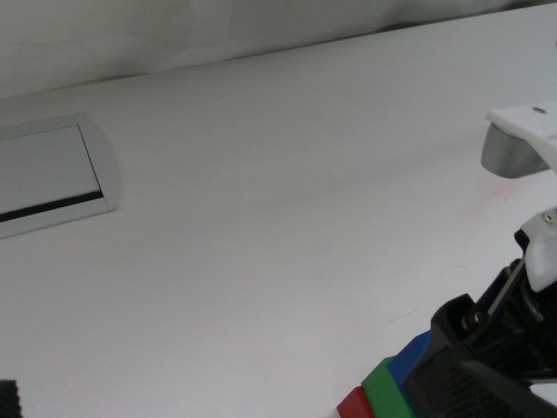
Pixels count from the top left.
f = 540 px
Camera-to-point (201, 268) range? I need it in metres. Digits only. 0.455
Camera-to-point (462, 198) range? I need it in metres. Digits only. 0.520
Camera-to-point (75, 376) range? I need it in metres. Digits only. 0.398
Camera-to-point (33, 251) range? I need it in metres. Digits only. 0.445
Camera-to-point (20, 163) range? I need it in metres. Digits only. 0.491
Camera-to-point (370, 122) range? I need it in metres. Digits only. 0.555
Kindly provide the distance between point (75, 376) and point (33, 251). I need it in metres. Digits only. 0.115
